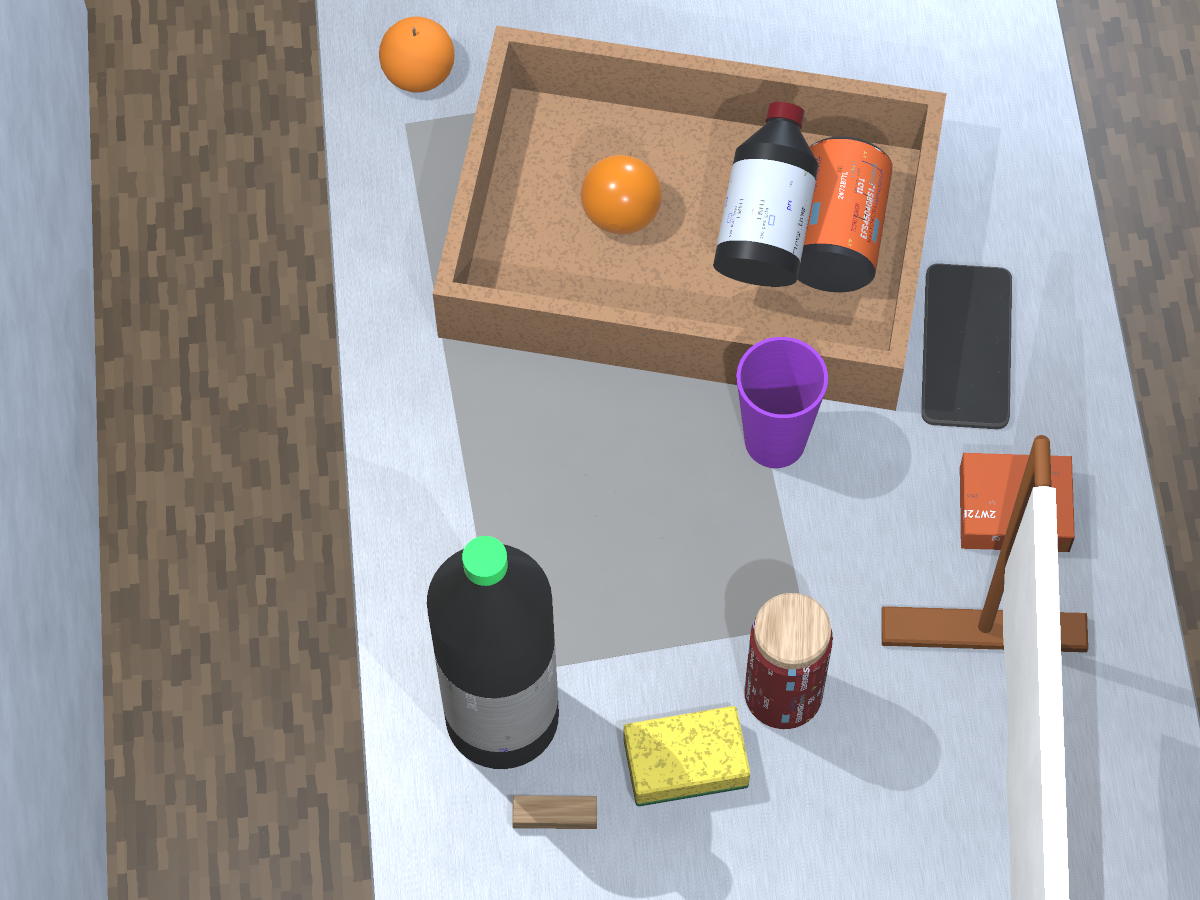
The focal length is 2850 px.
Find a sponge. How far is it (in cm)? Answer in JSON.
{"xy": [686, 756], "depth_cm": 216.0}
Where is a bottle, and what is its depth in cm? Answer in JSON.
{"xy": [768, 202], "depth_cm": 226.7}
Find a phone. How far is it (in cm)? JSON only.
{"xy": [967, 346], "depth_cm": 233.4}
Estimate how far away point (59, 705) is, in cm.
265.6
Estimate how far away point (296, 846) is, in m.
2.867
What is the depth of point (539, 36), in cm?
238.7
